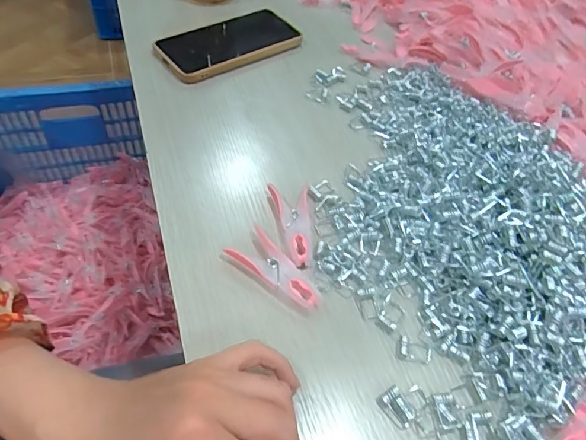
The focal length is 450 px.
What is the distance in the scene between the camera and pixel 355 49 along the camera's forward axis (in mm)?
518

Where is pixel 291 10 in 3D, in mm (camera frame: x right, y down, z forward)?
(-1, -265, 571)

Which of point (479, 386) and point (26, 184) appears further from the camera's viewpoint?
point (26, 184)

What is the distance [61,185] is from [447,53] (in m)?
0.92

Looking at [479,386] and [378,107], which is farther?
[378,107]

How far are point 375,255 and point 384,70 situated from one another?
0.840 feet

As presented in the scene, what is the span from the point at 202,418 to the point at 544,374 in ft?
0.72

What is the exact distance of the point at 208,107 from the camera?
0.45 meters

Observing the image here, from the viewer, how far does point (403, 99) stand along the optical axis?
18.66 inches

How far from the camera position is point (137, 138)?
107.4 cm

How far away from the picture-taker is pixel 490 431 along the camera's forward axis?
28.0 centimetres

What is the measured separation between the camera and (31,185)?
3.409ft

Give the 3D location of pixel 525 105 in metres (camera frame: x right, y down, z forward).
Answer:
(0.235, -0.115, 0.456)

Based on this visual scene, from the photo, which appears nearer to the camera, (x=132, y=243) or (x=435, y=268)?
(x=435, y=268)

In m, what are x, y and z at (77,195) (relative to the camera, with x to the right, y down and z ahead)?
(-0.445, -0.050, 0.934)

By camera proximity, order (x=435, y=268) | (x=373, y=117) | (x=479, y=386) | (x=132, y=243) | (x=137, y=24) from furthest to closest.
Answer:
(x=132, y=243) > (x=137, y=24) > (x=373, y=117) > (x=435, y=268) > (x=479, y=386)

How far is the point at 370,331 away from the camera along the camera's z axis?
1.036 feet

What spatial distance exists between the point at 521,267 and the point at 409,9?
37.8 cm

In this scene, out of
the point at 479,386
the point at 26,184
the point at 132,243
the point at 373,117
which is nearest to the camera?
the point at 479,386

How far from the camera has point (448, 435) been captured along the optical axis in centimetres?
27.7

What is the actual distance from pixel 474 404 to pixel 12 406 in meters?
0.27

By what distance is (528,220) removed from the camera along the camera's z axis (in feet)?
1.09

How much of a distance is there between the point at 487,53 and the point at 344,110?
172mm
